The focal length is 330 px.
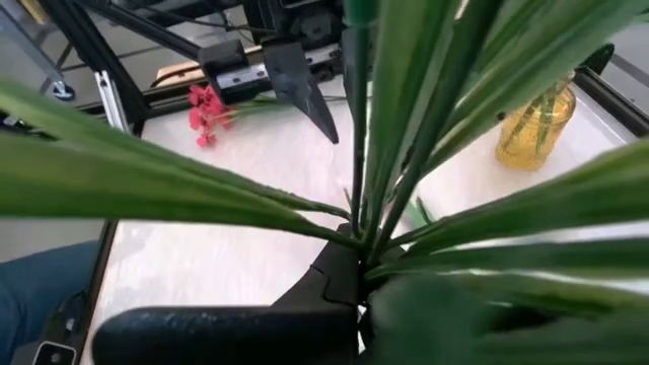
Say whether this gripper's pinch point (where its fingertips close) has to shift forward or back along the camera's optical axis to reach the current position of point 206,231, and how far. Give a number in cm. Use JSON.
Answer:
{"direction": "forward", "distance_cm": 33.0}

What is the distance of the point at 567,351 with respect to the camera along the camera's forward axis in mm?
35

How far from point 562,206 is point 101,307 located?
0.472 meters

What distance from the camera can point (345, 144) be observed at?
0.507m

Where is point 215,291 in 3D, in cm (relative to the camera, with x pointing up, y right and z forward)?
(-12.6, -13.2, 38.4)

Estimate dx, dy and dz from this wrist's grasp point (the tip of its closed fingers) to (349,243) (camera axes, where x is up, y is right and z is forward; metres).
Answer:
(0.003, -0.005, -0.022)

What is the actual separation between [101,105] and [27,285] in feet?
1.241

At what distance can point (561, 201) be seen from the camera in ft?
0.260

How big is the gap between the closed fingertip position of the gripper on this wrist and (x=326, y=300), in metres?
0.051

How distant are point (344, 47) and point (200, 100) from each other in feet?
1.331

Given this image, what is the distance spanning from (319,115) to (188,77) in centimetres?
50.8

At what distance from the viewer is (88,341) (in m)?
0.364

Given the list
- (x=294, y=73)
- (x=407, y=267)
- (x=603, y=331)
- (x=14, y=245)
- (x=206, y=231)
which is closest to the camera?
(x=603, y=331)

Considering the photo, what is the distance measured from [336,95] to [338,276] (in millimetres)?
532

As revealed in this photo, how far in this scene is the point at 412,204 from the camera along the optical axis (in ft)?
1.387

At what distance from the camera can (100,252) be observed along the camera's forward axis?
17.18 inches

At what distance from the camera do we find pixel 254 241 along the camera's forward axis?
0.419m

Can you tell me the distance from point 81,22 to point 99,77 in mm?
84

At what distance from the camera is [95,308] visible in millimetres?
389

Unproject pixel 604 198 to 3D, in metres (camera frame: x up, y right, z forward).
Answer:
(-0.003, 0.064, 0.075)

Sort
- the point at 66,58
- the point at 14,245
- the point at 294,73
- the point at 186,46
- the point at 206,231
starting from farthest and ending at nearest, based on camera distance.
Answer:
the point at 66,58 > the point at 14,245 > the point at 186,46 > the point at 206,231 > the point at 294,73

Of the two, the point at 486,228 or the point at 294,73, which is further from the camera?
the point at 294,73

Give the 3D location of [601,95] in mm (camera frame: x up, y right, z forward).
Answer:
(133, 410, 486)

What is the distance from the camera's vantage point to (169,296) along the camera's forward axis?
38.7 centimetres

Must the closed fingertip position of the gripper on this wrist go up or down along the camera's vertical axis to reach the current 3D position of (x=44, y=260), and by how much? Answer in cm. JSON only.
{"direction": "down", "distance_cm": 13.9}

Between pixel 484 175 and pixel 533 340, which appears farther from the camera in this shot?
pixel 484 175
